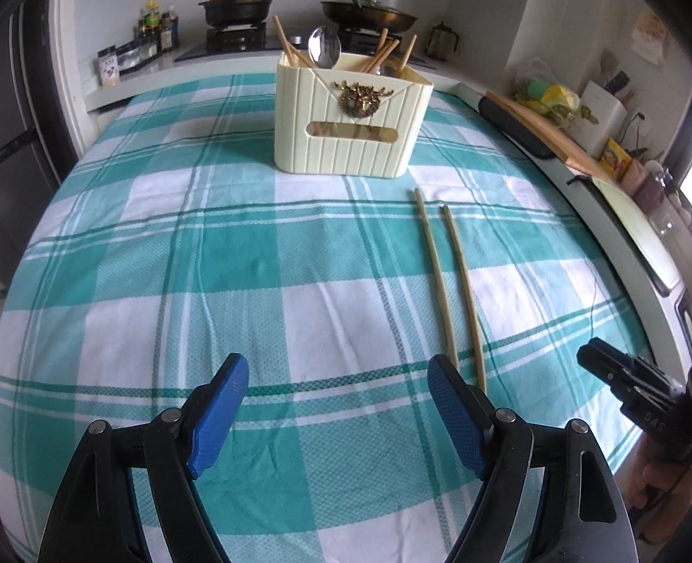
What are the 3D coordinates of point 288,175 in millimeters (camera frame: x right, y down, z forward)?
(-64, -119, 297)

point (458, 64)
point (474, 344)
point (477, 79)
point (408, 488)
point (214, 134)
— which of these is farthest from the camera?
point (458, 64)

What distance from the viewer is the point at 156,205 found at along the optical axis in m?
0.24

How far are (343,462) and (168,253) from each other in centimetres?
21.6

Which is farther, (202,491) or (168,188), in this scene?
(168,188)

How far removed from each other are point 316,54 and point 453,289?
1.040 ft

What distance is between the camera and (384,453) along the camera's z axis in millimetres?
154

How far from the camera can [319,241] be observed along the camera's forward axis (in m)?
0.25

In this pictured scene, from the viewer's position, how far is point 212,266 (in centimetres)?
21.5

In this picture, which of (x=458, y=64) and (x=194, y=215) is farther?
(x=458, y=64)

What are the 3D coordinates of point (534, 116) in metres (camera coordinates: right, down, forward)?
(0.494, -0.425, 0.515)

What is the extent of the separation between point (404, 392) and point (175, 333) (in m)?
0.17

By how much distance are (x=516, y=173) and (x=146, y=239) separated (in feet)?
1.85

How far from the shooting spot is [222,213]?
0.25m

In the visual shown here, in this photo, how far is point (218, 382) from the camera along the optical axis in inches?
3.46

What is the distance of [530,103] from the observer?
2.081ft

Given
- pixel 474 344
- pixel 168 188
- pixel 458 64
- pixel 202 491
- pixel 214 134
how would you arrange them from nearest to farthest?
1. pixel 202 491
2. pixel 474 344
3. pixel 168 188
4. pixel 214 134
5. pixel 458 64

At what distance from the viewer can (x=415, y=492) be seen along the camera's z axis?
0.14m

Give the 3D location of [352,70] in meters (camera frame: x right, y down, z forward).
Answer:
(0.011, -0.277, 0.296)

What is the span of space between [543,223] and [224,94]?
0.62m

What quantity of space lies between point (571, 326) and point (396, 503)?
0.26 meters

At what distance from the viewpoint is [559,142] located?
421mm

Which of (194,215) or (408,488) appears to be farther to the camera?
(194,215)
